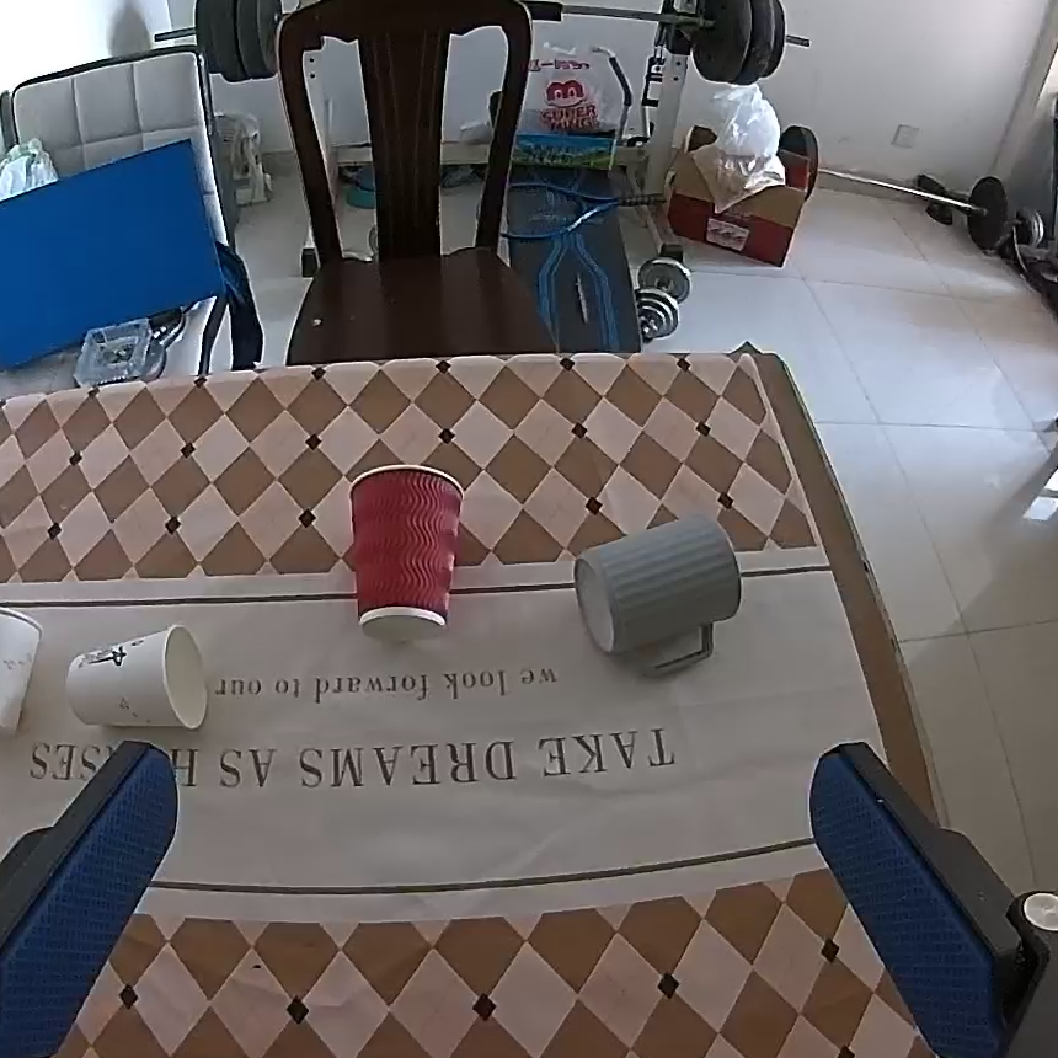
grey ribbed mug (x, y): <661, 600>
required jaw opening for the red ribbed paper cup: 7.9 centimeters
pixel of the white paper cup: <134, 677>
